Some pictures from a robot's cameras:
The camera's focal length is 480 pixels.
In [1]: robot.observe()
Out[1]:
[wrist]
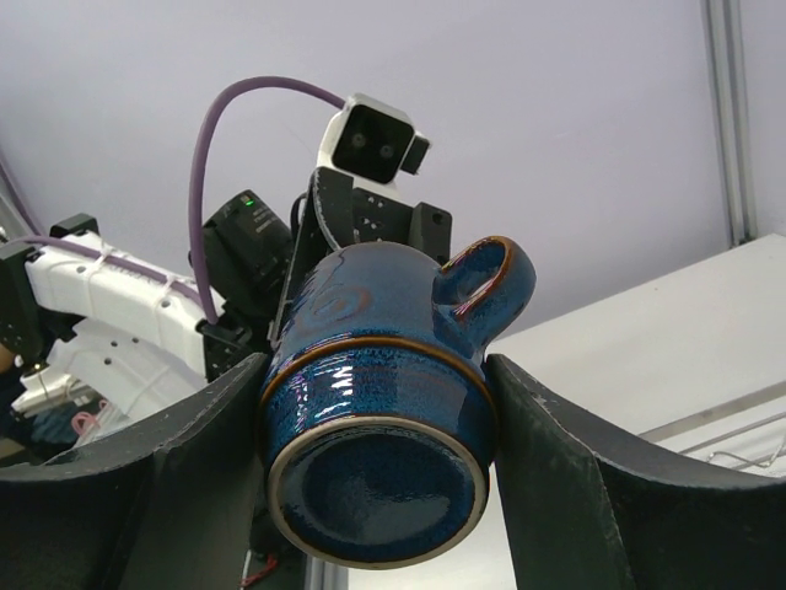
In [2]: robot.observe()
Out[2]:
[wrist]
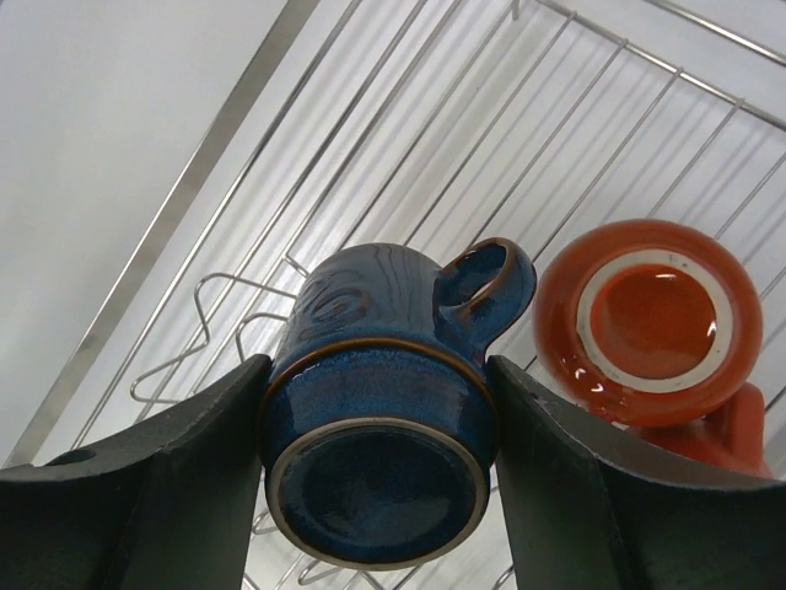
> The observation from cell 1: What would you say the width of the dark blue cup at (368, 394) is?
5.7 centimetres
